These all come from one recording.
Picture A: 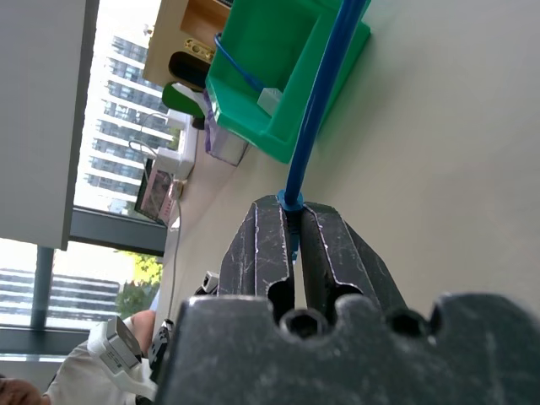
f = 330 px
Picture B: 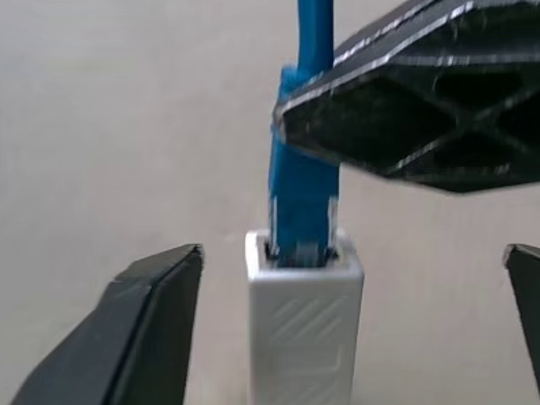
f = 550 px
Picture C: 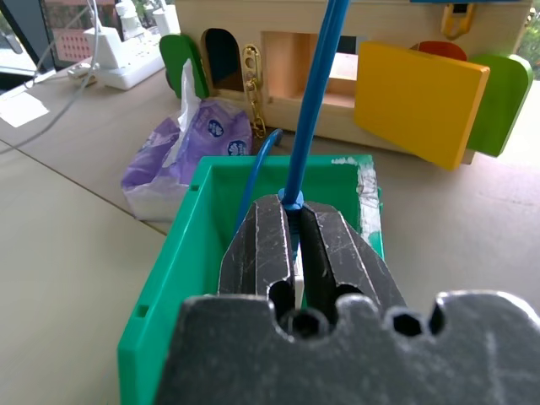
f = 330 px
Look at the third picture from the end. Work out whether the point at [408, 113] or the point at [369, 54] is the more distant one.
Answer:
I'd go with the point at [369, 54].
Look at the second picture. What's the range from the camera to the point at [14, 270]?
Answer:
Depth: 0.116 m.
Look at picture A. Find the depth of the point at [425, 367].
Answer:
Roughly 0.042 m from the viewpoint.
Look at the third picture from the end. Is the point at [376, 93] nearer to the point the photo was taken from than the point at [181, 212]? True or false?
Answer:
True
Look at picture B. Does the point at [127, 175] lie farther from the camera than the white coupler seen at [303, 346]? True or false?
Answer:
True
